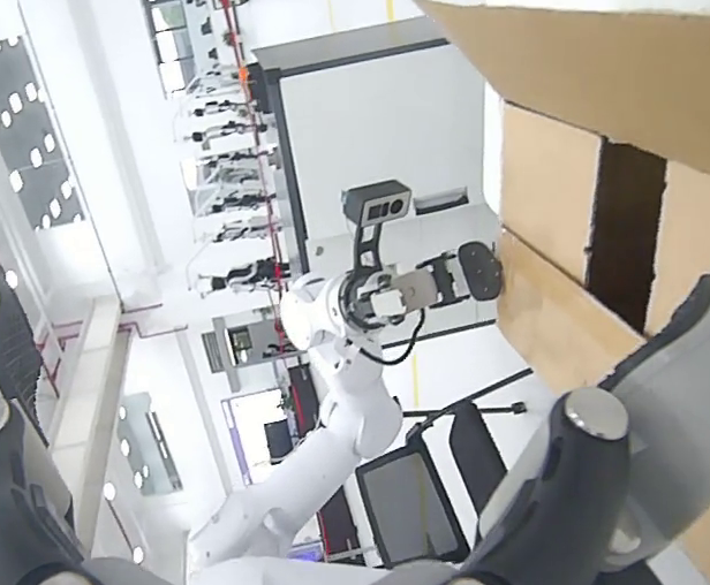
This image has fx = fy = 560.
Question: From this vantage point, how far off is the surface at (350, 63), in centimetres?
Answer: 106

Question: How far away does the surface at (150, 16) sit from the point where this was shot, in centimetres?
Answer: 497

Question: Camera distance of the surface at (564, 465), in centimetres?
Answer: 7

Question: distance the surface at (173, 303) and the surface at (350, 63)
Use centimetres.
Answer: 587

Question: Is the surface at (141, 252) more remote from the camera than the surface at (642, 118)?
Answer: yes

Question: What's the distance from my viewpoint to the surface at (191, 55), in centimetres?
Answer: 525

Question: What's the range from the camera to the surface at (173, 303), in centimetres?
Answer: 648

